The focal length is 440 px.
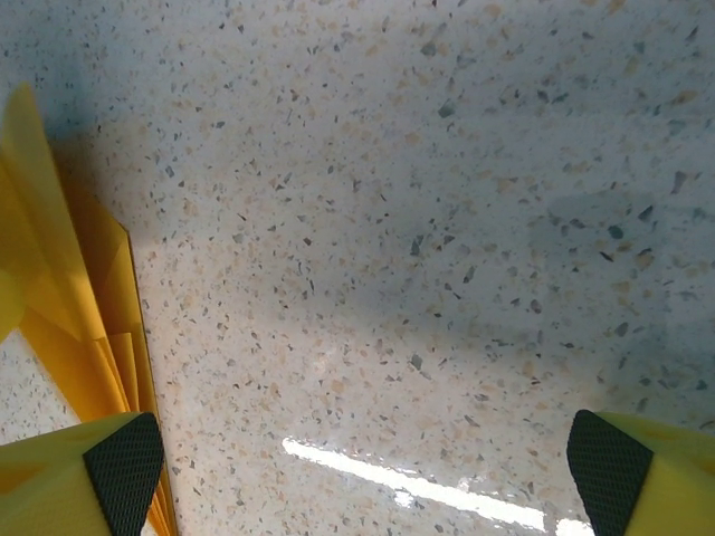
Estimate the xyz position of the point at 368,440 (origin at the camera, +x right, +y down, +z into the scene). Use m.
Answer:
(0.003, 0.050, 0.130)

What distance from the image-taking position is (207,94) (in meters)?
0.15

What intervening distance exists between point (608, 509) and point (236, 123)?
0.14 m

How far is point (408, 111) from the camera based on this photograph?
11.9cm

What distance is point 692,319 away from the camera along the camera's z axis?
94mm

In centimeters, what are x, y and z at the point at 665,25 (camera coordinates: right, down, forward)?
(6.5, -5.3, 9.3)

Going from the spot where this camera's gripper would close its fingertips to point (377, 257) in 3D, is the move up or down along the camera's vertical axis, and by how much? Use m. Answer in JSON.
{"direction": "up", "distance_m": 0.039}

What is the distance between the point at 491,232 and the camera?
0.365 ft

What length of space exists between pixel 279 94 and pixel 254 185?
1.17 inches

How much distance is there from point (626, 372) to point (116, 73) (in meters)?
0.20

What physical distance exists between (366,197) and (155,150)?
0.293 feet

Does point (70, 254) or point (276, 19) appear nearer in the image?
point (276, 19)

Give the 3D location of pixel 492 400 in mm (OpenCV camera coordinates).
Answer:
(35, 33, 113)

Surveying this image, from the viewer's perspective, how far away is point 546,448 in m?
0.11

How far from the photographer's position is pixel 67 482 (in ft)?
0.22

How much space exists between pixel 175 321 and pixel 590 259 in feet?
0.45

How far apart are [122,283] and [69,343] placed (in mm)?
37

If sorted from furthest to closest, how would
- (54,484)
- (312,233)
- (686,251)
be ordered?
1. (312,233)
2. (686,251)
3. (54,484)

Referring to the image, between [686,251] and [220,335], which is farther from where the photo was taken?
[220,335]

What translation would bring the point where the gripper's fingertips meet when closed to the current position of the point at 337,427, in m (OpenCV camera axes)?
(-0.008, 0.013, 0.041)

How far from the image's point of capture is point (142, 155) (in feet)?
0.54

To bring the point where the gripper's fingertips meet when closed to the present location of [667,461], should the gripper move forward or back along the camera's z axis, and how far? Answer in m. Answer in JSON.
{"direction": "back", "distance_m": 0.026}

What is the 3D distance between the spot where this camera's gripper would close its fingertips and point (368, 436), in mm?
40

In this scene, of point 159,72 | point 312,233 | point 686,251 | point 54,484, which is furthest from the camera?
point 159,72

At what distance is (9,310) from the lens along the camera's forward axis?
0.446 ft

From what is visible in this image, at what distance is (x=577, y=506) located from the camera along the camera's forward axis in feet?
0.35

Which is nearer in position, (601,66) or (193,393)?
(601,66)
